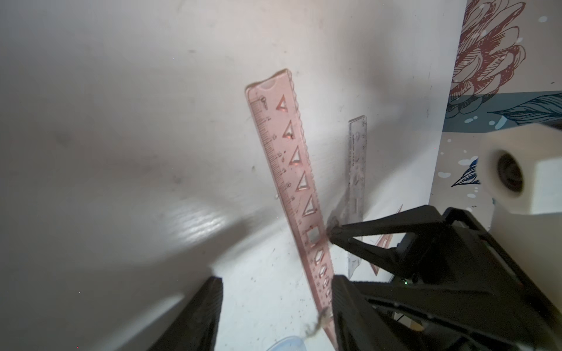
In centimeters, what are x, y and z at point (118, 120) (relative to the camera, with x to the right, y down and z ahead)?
(-4.9, -1.5, 6.1)

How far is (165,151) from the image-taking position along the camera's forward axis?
71 mm

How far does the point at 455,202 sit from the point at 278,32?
706 mm

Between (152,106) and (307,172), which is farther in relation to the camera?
(307,172)

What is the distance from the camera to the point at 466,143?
0.517 metres

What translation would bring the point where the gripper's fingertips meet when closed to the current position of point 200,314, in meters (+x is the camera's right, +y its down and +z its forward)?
(-0.028, -0.003, -0.025)

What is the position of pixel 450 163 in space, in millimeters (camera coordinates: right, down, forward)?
(483, -22, 551)

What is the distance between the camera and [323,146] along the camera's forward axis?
0.139 m

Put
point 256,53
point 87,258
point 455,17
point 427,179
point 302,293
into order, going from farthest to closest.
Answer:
1. point 427,179
2. point 455,17
3. point 302,293
4. point 256,53
5. point 87,258

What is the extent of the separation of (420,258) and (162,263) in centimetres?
17.3

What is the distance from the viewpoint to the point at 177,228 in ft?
0.261

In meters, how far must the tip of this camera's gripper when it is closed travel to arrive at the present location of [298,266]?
0.054

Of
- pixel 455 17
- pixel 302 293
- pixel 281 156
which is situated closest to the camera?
pixel 281 156

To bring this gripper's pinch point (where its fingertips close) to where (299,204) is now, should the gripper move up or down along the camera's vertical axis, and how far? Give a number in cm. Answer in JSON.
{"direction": "up", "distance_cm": 3.0}

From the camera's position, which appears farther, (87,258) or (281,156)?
(281,156)

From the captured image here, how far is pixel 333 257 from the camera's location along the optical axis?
0.185 m

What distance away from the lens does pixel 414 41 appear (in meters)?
0.232

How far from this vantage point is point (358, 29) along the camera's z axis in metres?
0.142

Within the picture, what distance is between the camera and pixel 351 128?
16.1 cm

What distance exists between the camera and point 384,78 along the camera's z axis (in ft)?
0.620

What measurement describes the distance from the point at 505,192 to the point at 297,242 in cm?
10.9

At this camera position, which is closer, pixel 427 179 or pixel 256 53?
pixel 256 53

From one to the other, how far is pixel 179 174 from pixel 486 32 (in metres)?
0.708

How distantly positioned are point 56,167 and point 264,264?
0.328 ft

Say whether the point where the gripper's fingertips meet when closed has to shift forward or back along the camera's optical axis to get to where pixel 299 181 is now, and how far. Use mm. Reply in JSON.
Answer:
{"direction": "forward", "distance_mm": 32}

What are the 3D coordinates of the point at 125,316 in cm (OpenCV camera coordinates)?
(-5.6, 5.0, 7.2)
